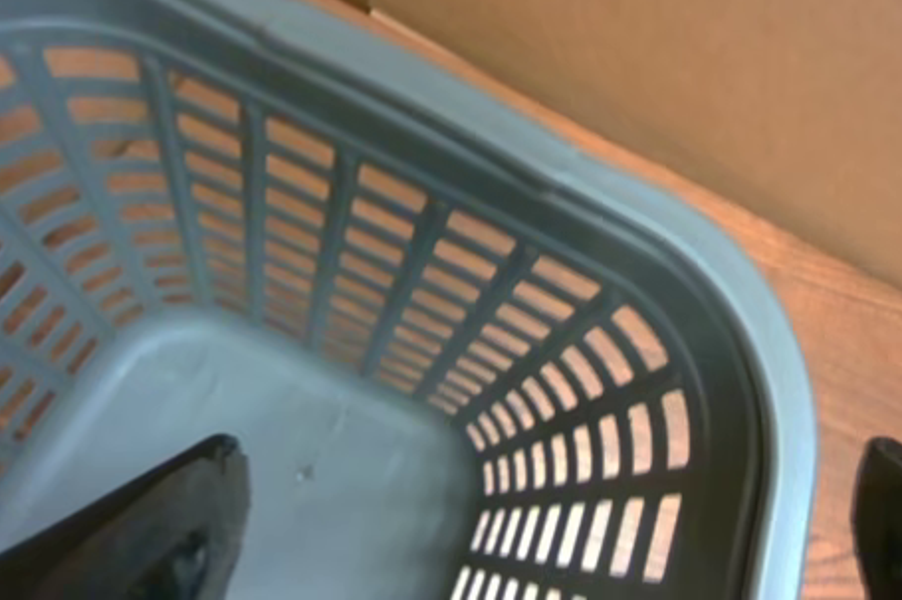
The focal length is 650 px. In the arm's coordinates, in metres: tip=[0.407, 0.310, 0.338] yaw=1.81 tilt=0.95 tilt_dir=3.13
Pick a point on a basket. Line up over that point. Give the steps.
Basket: pixel (254, 240)
Going straight down, the gripper lands at: (353, 533)
Gap right in the image ≈ -0.069 m
Gap up in the image ≈ 0.117 m
Image right, in the arm's axes = (cos(yaw), sin(yaw)) = (cos(1.81), sin(1.81)) = (-0.237, 0.972)
Image up, in the arm's axes = (-sin(yaw), cos(yaw)) = (-0.972, -0.237)
Move = gap right * image right + gap up * image up = -0.069 * (-0.237, 0.972) + 0.117 * (-0.972, -0.237) = (-0.097, -0.095) m
Target = tip + move = (0.407, 0.310) + (-0.097, -0.095) = (0.310, 0.215) m
Length of the move = sqrt((-0.097)^2 + (-0.095)^2) = 0.136 m
Lined up to begin with (within 0.02 m)? 0.136 >= 0.02, so no
